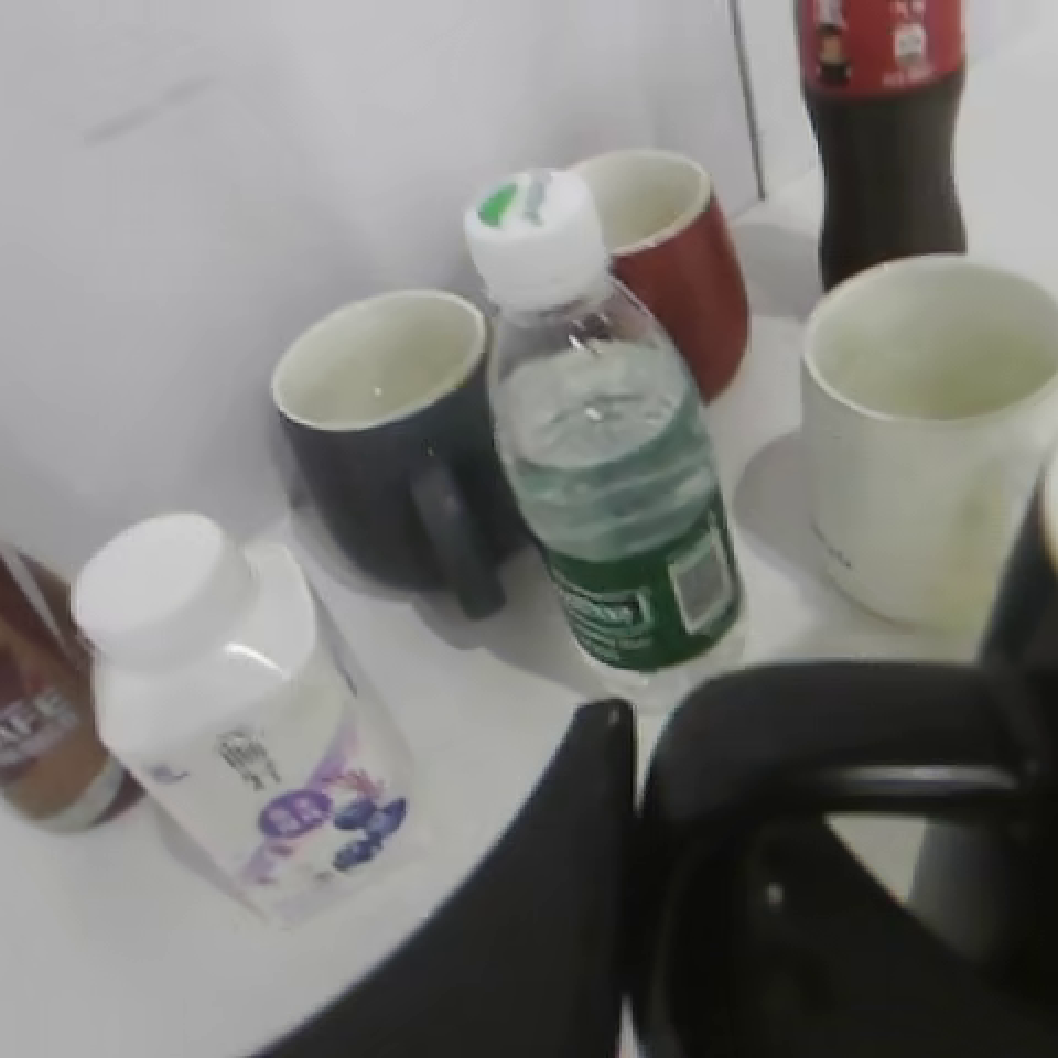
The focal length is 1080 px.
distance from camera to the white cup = 30.2 centimetres
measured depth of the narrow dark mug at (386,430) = 35.3 centimetres
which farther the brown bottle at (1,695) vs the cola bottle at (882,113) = The cola bottle
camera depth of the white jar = 27.0 centimetres
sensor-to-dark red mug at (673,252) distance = 41.2 centimetres
